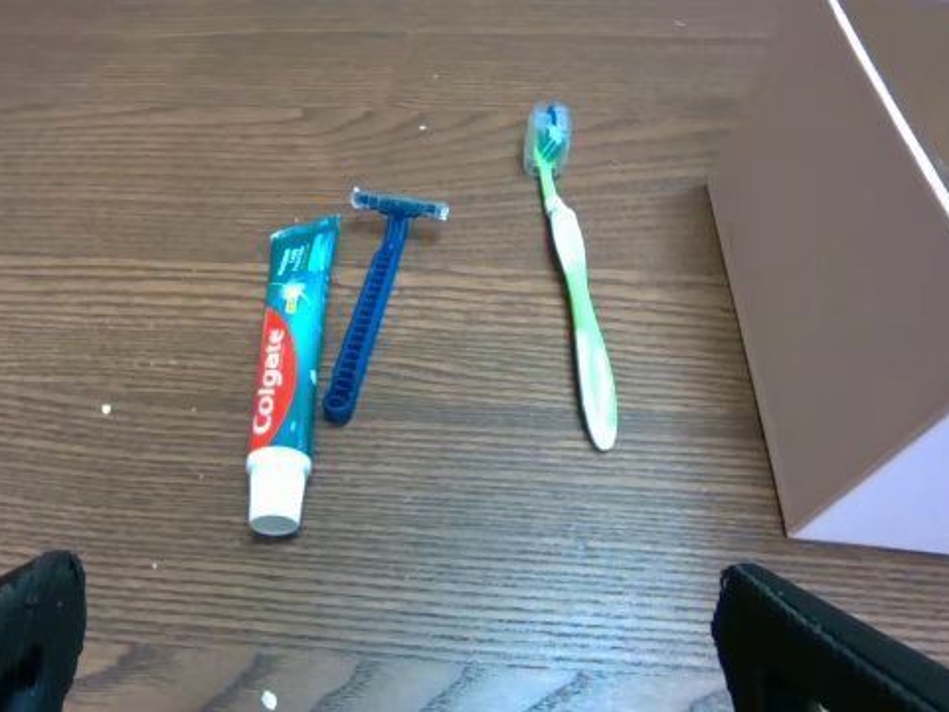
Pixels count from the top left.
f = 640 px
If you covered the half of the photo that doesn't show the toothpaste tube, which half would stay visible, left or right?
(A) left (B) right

A

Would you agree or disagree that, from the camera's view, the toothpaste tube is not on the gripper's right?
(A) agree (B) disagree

A

